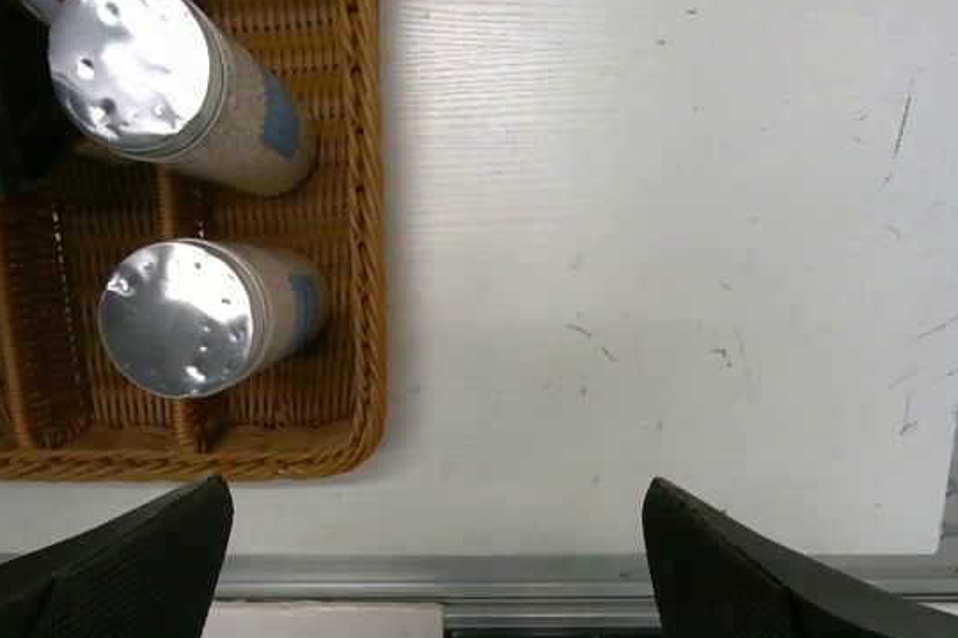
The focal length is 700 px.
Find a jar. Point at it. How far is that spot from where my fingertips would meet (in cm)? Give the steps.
Where the fingertips would meet: pixel (434, 492), depth ≈ 14.9 cm
Jar: pixel (153, 84), depth ≈ 23.4 cm
Ahead = object depth − fingertip depth = 23.4 − 14.9 = 8.5 cm
Right of the fingertips ≈ -9.9 cm
Down from the fingertips ≈ -12.9 cm
Total distance = √(ahead² + right² + down²) = √(8.5² + (-9.9)² + (-12.9)²) = 18.3 cm
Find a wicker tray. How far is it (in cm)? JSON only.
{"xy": [11, 394], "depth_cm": 35.5}
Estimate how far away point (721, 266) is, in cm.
39.9
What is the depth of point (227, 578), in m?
0.447
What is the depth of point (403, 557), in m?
0.443
